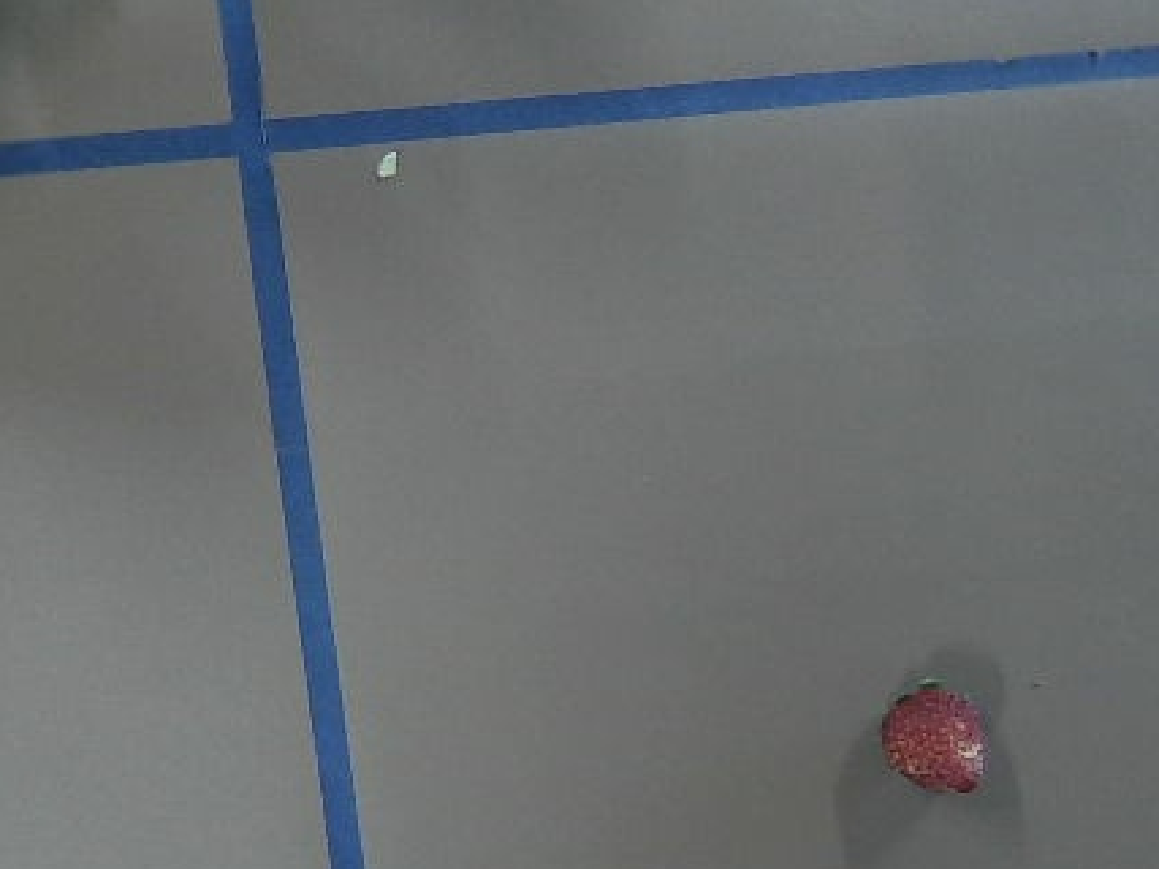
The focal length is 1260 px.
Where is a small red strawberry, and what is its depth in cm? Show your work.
Pixel: (935, 731)
Endpoints: (933, 682), (933, 788)
Span in the image = 788 − 682 = 106 px
Real span ≈ 3.2 cm
Depth = focal length × real span / span in the image = 1260 × 3.2 / 106 = 38.0 cm
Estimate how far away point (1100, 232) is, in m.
0.40
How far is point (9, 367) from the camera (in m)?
0.37
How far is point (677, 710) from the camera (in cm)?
39.3
